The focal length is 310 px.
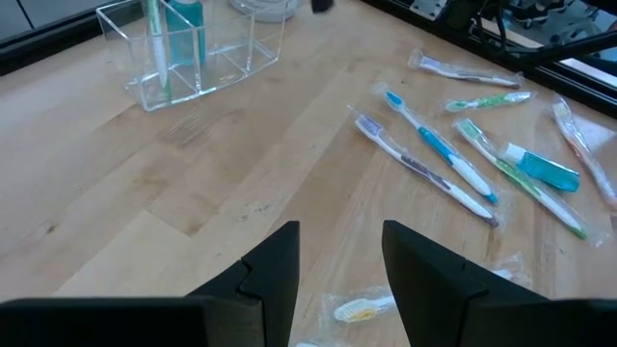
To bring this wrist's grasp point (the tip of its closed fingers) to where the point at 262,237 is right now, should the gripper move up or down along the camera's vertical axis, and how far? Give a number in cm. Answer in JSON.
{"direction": "down", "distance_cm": 3.1}

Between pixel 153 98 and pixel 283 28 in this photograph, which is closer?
pixel 153 98

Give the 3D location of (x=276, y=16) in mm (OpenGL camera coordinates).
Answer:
(-51, 234, -455)

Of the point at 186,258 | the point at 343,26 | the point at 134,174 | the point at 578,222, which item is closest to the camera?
the point at 186,258

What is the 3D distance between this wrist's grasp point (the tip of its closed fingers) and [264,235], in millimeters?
158

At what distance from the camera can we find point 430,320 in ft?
0.235

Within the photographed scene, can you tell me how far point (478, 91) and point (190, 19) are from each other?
16.08 inches

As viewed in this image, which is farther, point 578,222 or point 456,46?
point 456,46

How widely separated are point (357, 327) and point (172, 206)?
17.3cm

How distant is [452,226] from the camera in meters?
0.305

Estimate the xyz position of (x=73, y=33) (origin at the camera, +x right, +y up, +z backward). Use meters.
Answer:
(-0.261, 0.158, -0.339)

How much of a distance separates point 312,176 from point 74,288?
20.2 centimetres

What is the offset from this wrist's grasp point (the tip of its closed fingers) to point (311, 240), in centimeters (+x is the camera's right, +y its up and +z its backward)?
(-0.9, -3.5, -15.4)

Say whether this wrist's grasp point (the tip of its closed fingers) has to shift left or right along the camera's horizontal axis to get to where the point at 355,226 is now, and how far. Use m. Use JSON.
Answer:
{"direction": "right", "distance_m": 0.030}

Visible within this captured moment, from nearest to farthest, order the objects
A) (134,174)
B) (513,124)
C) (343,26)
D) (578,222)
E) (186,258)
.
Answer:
(186,258) → (134,174) → (578,222) → (513,124) → (343,26)

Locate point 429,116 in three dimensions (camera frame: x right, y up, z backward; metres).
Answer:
(0.154, 0.079, -0.405)

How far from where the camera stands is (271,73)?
388mm

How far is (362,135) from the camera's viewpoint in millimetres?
355

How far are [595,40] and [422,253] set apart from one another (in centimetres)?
59.9

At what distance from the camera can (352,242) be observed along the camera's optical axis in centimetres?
27.1

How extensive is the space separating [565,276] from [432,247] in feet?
1.024

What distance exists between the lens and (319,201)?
289mm

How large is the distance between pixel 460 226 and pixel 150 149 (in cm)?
30.3

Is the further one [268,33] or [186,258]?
[268,33]

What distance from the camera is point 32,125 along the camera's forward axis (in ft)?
0.894

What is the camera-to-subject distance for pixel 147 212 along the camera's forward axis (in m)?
0.248

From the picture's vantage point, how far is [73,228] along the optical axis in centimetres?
22.8
